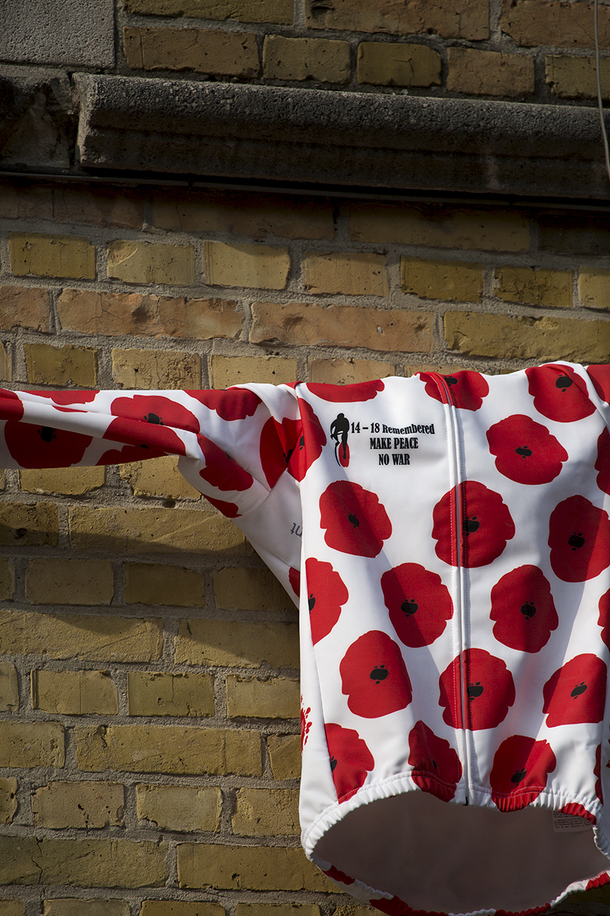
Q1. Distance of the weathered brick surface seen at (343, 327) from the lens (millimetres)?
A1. Somewhere near 1234 millimetres.

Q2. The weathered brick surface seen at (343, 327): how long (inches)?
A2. Somewhere around 7.9 inches.

